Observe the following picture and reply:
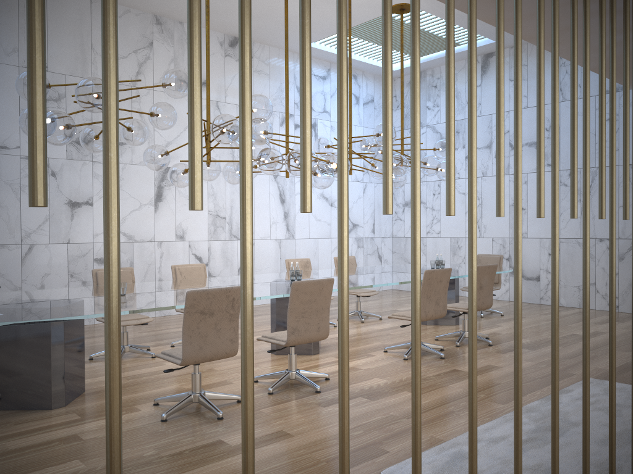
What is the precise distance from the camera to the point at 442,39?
10.6 m

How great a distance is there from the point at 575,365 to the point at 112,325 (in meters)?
5.88

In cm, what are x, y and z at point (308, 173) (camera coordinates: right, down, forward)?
(-1, -12, 105)

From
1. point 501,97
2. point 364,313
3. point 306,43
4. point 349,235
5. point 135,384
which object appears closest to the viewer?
point 306,43

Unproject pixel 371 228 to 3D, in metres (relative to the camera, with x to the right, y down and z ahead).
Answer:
(1.27, -0.19, 12.57)

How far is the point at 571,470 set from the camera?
3.19 m

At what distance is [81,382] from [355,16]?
23.4 ft

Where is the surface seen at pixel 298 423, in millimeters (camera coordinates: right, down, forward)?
(-130, 1381, 4050)

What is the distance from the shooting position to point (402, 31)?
7788 millimetres

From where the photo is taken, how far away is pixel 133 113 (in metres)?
8.80

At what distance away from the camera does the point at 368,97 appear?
12475mm

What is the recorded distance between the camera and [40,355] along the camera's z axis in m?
4.39

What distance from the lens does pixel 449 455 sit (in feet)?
11.2

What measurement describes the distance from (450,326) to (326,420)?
14.3 ft

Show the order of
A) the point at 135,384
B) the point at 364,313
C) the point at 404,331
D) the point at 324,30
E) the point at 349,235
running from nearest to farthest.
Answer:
the point at 135,384 → the point at 404,331 → the point at 364,313 → the point at 324,30 → the point at 349,235

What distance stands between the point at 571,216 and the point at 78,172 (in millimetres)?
7822

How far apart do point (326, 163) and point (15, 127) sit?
459cm

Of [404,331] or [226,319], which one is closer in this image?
[226,319]

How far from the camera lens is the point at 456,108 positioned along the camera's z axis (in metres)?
11.7

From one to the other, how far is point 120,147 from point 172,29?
2264 mm

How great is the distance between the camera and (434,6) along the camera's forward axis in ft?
28.7

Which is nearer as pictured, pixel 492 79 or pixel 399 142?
pixel 492 79
